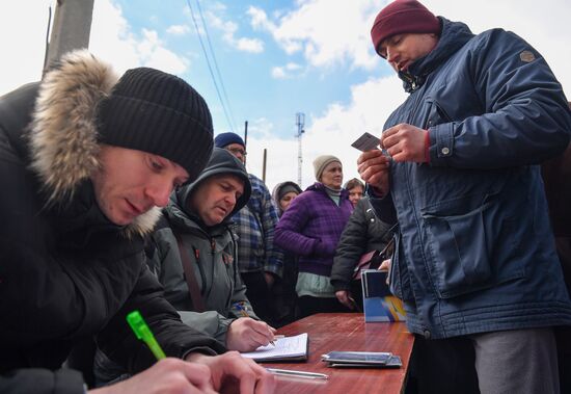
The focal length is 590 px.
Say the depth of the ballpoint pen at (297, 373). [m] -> 1.233 meters
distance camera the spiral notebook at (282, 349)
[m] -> 1.455 meters
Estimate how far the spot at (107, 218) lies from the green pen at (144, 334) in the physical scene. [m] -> 0.325 meters
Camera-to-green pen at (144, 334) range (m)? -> 0.908 meters
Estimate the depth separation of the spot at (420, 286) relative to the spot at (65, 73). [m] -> 0.343 meters
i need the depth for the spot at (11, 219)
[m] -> 0.989 meters
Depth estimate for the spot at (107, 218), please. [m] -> 1.154 meters
